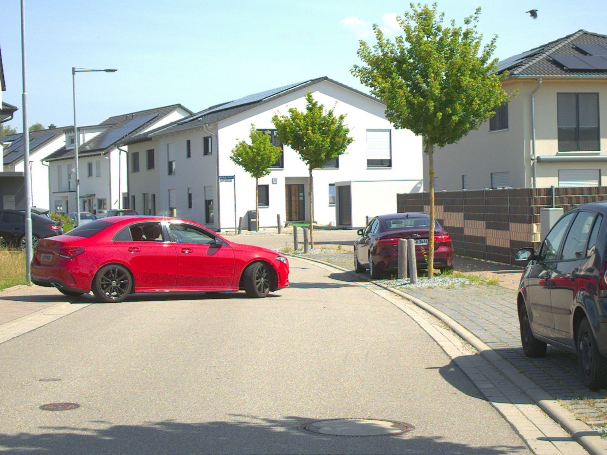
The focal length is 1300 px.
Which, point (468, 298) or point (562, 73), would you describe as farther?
point (562, 73)

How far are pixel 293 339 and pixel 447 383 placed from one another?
3.97 meters

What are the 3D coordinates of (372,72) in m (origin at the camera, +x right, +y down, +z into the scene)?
(1.39, -3.11, 26.23)

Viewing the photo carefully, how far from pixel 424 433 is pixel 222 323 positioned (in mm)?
8584

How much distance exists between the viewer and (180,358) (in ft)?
42.8

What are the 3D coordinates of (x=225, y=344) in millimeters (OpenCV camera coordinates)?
(-862, 1282, 14348)

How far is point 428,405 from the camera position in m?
9.85

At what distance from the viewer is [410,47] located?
2608 centimetres

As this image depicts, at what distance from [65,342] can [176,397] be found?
4.59 meters

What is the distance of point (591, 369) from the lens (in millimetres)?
10071

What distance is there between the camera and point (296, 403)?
9.83m

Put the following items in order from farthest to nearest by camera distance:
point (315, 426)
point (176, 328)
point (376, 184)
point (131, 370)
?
1. point (376, 184)
2. point (176, 328)
3. point (131, 370)
4. point (315, 426)

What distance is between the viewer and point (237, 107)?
7952 centimetres

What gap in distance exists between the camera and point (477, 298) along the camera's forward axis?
69.7 feet

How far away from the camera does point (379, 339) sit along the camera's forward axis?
15006 mm

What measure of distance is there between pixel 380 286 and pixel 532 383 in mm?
15708

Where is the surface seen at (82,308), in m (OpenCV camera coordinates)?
(-3.37, 1.22, 19.80)

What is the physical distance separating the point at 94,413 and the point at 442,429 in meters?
2.54

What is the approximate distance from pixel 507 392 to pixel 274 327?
20.8 feet

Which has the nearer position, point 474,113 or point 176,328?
point 176,328

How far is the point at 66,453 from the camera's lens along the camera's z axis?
312 inches

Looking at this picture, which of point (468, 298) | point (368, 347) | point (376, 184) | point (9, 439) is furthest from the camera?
point (376, 184)
